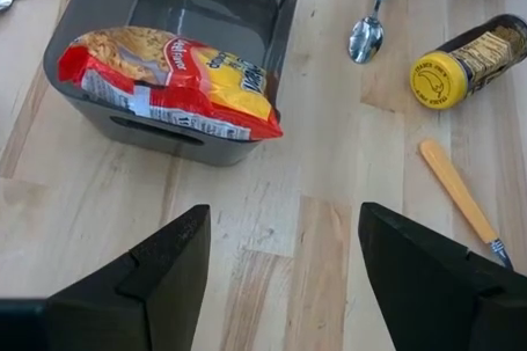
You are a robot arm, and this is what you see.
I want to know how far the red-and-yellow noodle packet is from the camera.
around 18.9cm

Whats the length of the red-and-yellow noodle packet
around 10.3cm

